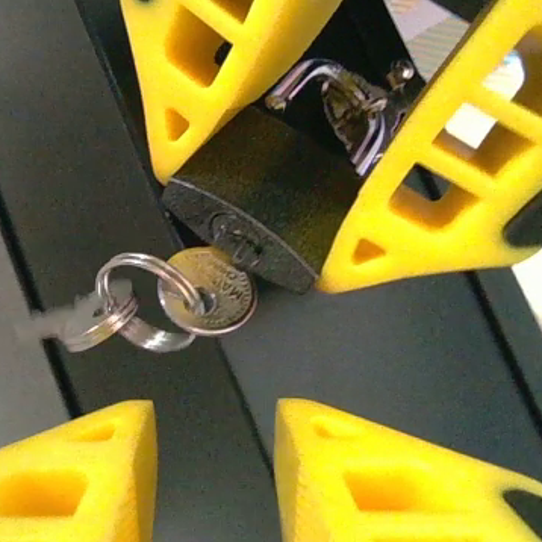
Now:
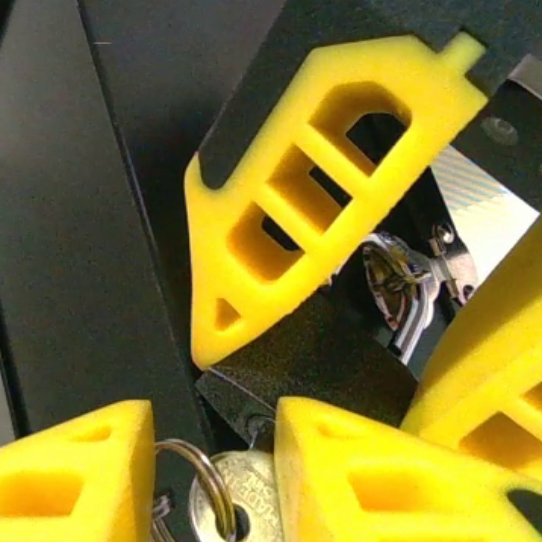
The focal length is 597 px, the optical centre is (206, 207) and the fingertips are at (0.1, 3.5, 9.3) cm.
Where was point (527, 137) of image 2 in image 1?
out of view
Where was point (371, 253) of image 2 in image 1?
[329, 89]
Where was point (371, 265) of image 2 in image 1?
[329, 100]
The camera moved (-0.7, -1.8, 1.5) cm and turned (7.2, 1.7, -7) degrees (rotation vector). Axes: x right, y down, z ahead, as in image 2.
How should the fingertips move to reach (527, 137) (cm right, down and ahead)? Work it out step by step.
Match in image 1: out of view, so can't triangulate
Depth by eye ≈ 14.9 cm
Right of the camera = (x − centre x) × depth ÷ focal length = (527 − 206) × 14.9 ÷ 597 = 8.0 cm
Down from the camera = (y − centre y) × depth ÷ focal length = (137 − 207) × 14.9 ÷ 597 = -1.7 cm
Offset = (right, down, depth) − fingertips = (8.0, -1.7, 14.9) − (0.1, 3.5, 9.3) = (7.9, -5.2, 5.6) cm
Between the fingers? no
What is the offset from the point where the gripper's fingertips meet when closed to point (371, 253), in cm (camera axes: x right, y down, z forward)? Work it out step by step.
Match in image 1: (329, 89)
Lens distortion: small
With the camera's turn undone = (329, 89) rotated by (-7.2, -1.7, 7) degrees = (318, 180)
Parallax in y = 180 − 253 = -73 px
Pixels from centre = 180 − 207 = -27 px
Depth = (focal length × move down − pixels from centre × move ahead) ÷ parallax = (597 × (-1.8) − (-27) × 1.5) ÷ (-73) = (-1074.6 − (-40.5)) ÷ (-73) = -1034.1 ÷ (-73) = 14.2 cm
Right of the camera = (x − centre x) × depth ÷ focal length = (371 − 206) × 14.2 ÷ 597 = 3.9 cm
Down from the camera = (y − centre y) × depth ÷ focal length = (253 − 207) × 14.2 ÷ 597 = 1.1 cm
Offset = (right, down, depth) − fingertips = (3.9, 1.1, 14.2) − (0.1, 3.5, 9.3) = (3.8, -2.4, 4.9) cm
Between the fingers? no
